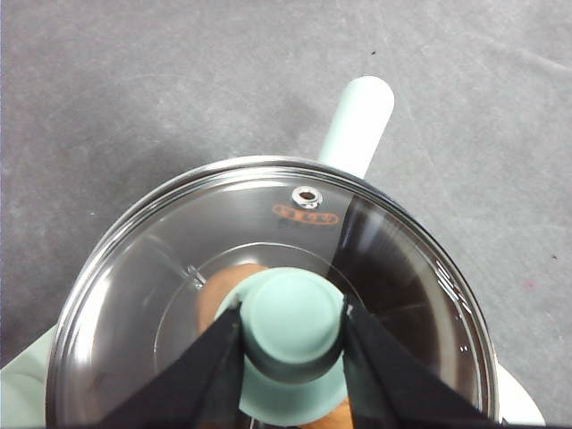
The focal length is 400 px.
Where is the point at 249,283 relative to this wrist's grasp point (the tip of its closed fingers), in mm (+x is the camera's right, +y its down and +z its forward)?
(-14, -8, 1)

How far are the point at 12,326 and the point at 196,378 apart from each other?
0.26 m

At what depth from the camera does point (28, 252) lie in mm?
291

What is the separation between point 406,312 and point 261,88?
261mm

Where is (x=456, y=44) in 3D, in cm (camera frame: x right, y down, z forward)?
(17.1, -17.9, 42.7)

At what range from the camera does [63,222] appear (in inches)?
11.90

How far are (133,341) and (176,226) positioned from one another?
5.0cm

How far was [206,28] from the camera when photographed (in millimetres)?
392

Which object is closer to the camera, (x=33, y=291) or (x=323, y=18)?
(x=33, y=291)

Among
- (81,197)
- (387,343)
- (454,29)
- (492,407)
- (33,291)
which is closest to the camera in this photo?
(387,343)

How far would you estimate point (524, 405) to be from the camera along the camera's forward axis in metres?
0.24

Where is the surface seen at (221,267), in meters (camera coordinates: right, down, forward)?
(-0.033, 0.025, 0.189)

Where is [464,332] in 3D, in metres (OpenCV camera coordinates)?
(0.070, 0.048, 0.167)

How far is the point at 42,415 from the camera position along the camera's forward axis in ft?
0.61

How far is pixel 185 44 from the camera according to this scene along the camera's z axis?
38.1cm

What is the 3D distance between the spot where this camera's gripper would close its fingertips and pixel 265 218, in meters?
0.07

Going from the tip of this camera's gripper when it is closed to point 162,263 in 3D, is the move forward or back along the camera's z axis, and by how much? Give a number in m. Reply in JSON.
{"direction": "forward", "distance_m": 0.052}

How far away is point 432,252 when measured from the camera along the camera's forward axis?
0.580 feet

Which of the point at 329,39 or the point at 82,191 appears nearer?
the point at 82,191

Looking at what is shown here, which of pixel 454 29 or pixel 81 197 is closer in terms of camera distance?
pixel 81 197

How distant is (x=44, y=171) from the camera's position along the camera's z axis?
0.32 meters

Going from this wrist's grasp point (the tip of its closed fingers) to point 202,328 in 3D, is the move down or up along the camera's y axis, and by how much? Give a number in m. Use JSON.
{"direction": "down", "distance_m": 0.022}

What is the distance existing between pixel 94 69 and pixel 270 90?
0.15 metres

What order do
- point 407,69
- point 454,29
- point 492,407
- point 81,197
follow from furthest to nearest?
point 454,29 > point 407,69 > point 81,197 > point 492,407

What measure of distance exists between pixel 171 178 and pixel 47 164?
94 millimetres

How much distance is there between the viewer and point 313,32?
0.41 meters

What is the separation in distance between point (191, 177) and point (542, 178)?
338mm
